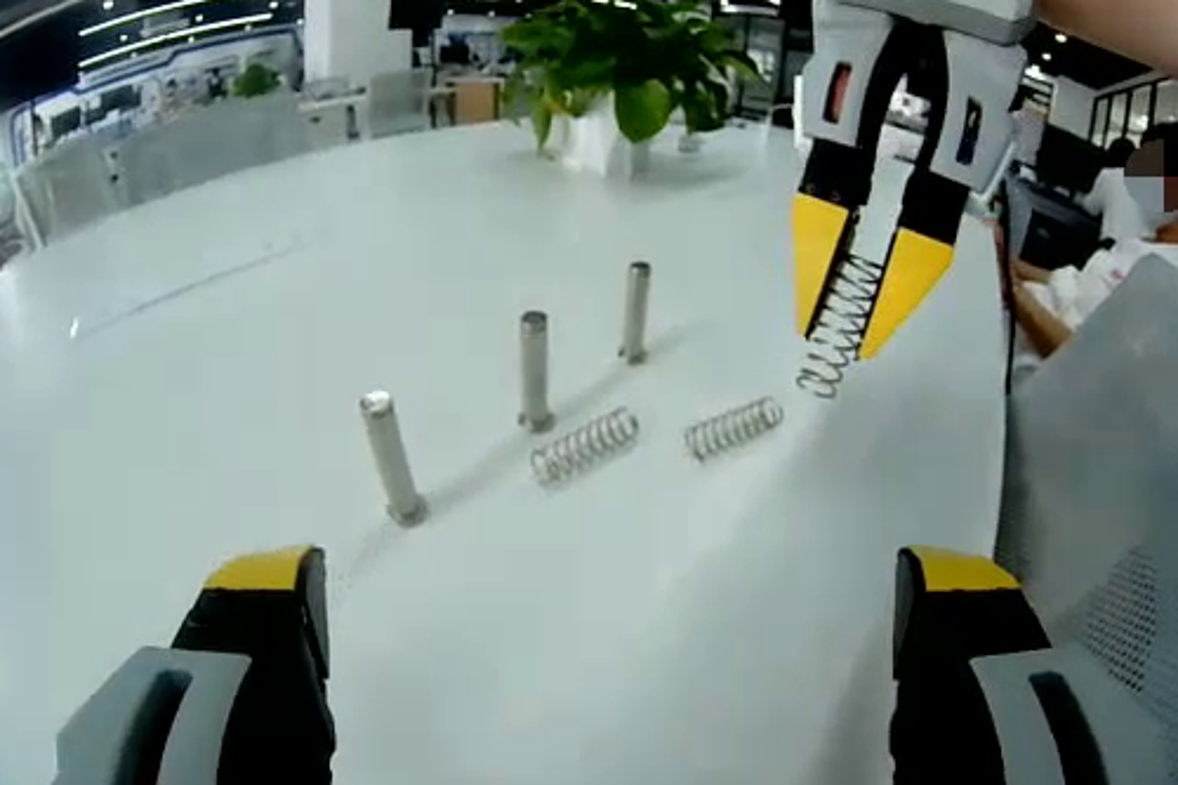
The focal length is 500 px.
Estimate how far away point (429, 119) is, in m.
3.058
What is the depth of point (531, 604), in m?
0.155
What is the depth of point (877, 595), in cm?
15.5
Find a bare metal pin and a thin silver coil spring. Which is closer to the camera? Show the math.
Bare metal pin: at (404, 503), depth ≈ 17.3 cm
Thin silver coil spring: at (604, 437), depth ≈ 22.8 cm
Compare the depths: 17.3 < 22.8
Closer: bare metal pin
